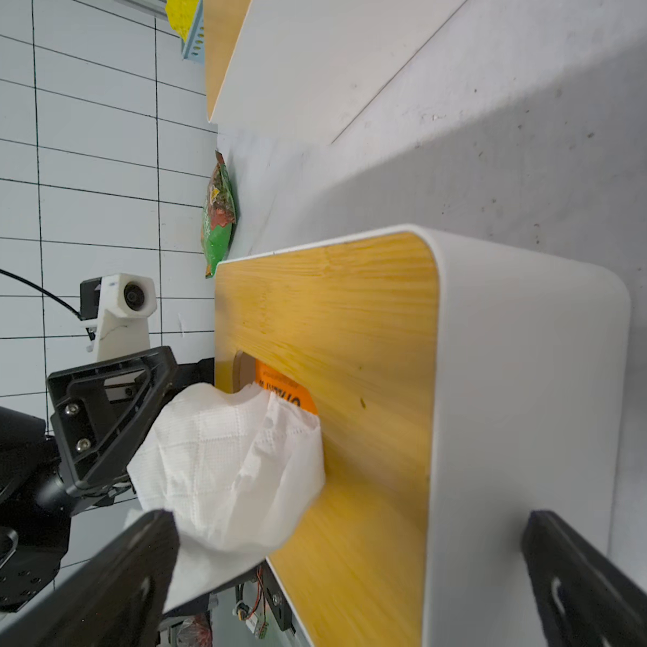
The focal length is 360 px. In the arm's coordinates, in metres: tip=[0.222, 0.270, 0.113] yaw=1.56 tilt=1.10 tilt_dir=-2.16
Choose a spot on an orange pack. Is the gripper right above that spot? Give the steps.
Orange pack: pixel (287, 392)
Where the gripper would land: (366, 526)
Gap right in the picture ≈ -0.054 m
Gap up in the picture ≈ 0.027 m
Picture right, in the arm's axes = (cos(yaw), sin(yaw)) = (cos(1.56), sin(1.56)) = (0.011, 1.000)
Picture up, in the arm's axes = (-sin(yaw), cos(yaw)) = (-1.000, 0.011)
Move = gap right × picture right + gap up × picture up = -0.054 × (0.011, 1.000) + 0.027 × (-1.000, 0.011) = (-0.028, -0.054) m
Goal = tip + move = (0.222, 0.270) + (-0.028, -0.054) = (0.194, 0.216) m
Distance to move = √((-0.028)² + (-0.054)²) = 0.061 m
Lined up (within 0.02 m)? 0.061 ≥ 0.02, so no
